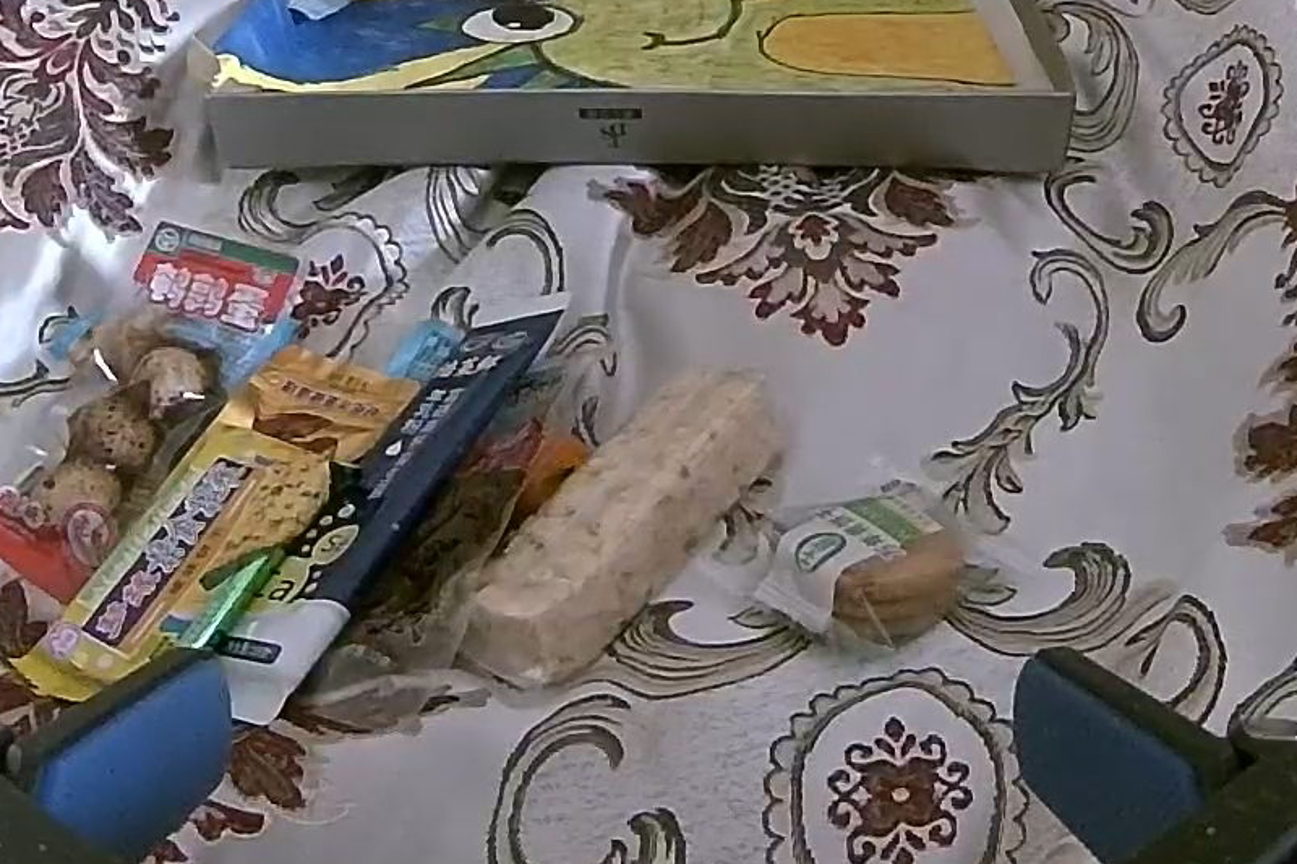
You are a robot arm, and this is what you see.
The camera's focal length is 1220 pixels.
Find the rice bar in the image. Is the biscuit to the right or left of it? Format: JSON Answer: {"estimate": "right"}
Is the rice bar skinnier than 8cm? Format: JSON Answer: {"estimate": true}
